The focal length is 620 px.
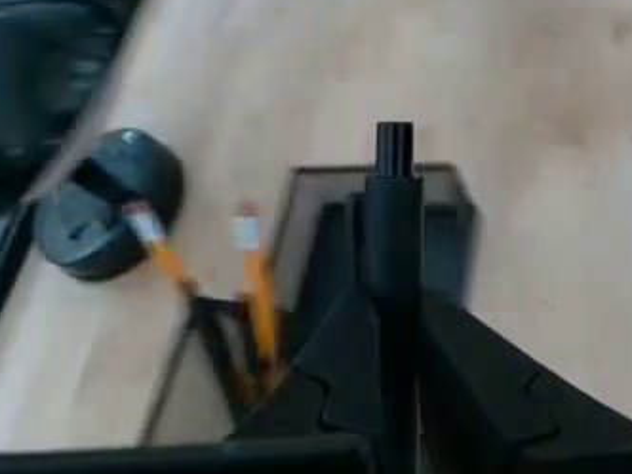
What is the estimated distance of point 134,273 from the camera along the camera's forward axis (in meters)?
0.467

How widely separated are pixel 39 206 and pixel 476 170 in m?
0.349

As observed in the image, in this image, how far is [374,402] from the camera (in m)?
0.068

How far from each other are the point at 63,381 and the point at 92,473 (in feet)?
1.490

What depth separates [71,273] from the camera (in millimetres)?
474

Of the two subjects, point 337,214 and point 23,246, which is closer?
point 337,214

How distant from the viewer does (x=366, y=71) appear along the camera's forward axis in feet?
1.498

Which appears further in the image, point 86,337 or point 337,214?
point 86,337

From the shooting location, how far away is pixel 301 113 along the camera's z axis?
467 mm

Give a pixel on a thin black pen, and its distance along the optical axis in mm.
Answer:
(391,244), 102 mm

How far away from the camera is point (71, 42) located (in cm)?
27.8

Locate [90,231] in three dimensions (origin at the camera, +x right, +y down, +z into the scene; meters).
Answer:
(-0.167, -0.005, 0.464)

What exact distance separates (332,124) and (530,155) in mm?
147

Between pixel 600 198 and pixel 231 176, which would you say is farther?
pixel 231 176

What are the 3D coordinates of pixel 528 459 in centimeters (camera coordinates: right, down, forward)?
(1.9, 2.0, 5.6)

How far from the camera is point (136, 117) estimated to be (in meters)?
0.557

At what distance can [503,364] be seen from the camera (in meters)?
0.076

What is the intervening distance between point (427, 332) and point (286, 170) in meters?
0.363
